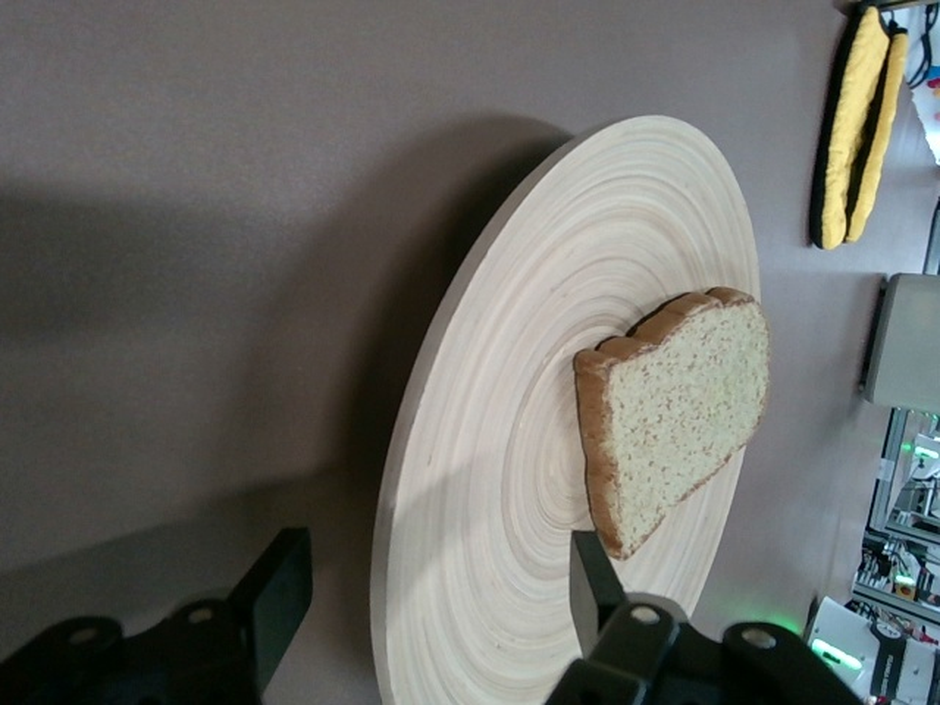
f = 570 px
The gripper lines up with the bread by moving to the right.
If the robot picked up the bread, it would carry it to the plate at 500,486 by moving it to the left in the frame.
